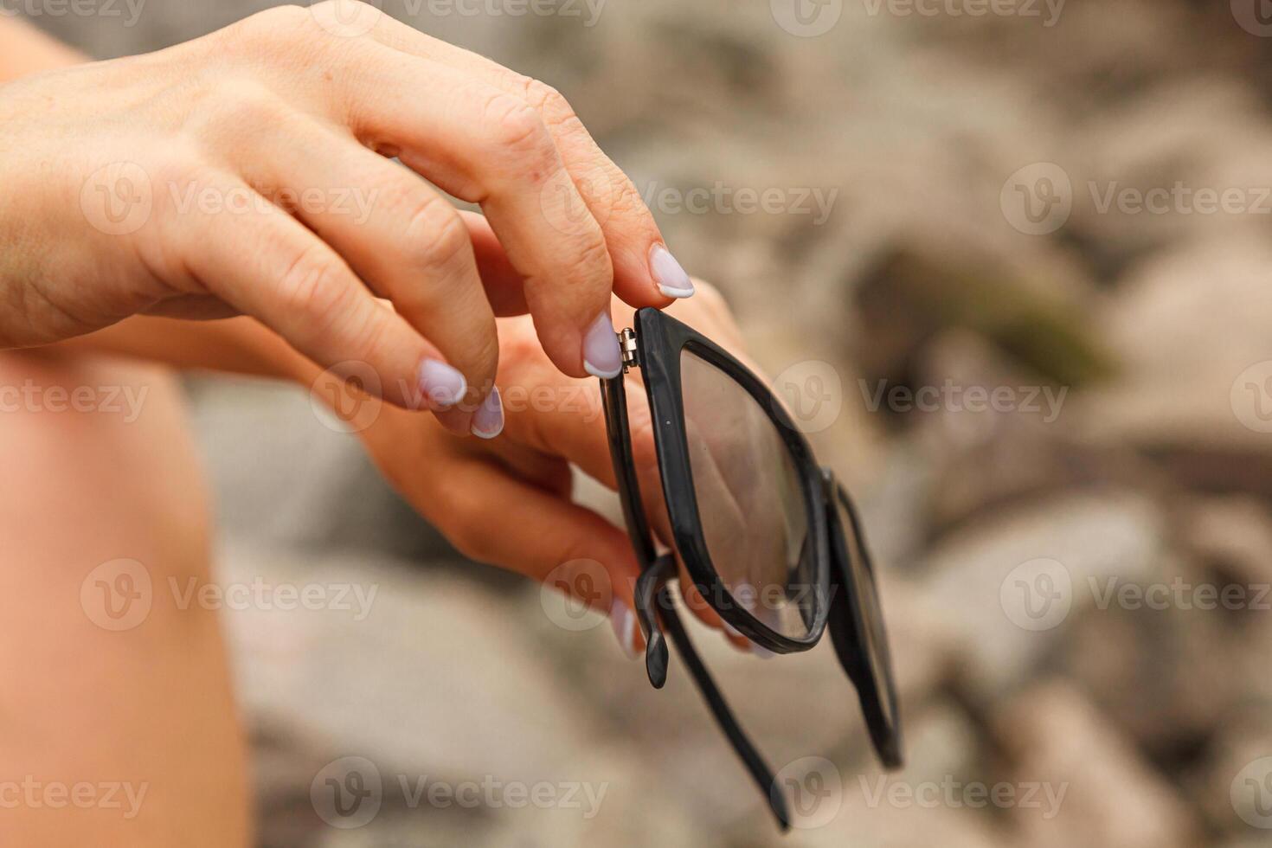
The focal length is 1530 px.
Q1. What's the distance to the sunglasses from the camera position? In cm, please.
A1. 29.4 cm

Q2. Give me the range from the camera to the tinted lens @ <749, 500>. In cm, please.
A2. 29.8 cm

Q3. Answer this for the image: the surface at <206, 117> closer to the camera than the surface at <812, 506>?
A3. yes

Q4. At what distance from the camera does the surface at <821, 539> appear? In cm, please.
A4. 31.2 cm

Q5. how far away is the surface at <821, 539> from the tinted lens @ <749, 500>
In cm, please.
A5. 2.3 cm

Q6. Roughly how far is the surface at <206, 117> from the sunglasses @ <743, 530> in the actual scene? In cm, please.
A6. 12.4 cm

